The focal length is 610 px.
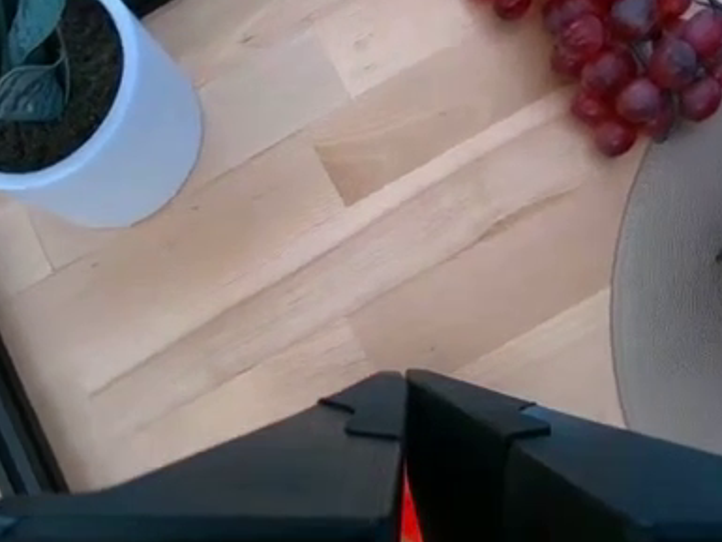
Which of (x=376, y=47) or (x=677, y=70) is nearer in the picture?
(x=677, y=70)

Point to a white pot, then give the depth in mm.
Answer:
(100, 107), 249 mm

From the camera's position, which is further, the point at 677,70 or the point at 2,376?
the point at 2,376

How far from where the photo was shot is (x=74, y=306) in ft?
1.01

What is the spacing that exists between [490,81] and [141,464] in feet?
0.84

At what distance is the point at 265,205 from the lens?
1.008 ft

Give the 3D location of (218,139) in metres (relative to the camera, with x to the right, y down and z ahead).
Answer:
(-0.074, -0.067, 0.314)

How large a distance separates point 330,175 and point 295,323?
0.08 m

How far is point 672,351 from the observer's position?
0.913ft

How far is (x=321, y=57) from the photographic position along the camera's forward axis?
315 mm

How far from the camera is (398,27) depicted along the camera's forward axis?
0.31 meters

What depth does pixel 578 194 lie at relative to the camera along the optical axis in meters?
0.29

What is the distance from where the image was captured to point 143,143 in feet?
0.86

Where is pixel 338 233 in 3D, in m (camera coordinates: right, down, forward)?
(-0.011, -0.018, 0.302)

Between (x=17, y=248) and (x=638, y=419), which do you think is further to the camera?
(x=17, y=248)

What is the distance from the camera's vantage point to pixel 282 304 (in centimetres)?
29.9

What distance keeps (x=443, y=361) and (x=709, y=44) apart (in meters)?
0.18

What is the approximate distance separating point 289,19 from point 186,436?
21.9cm
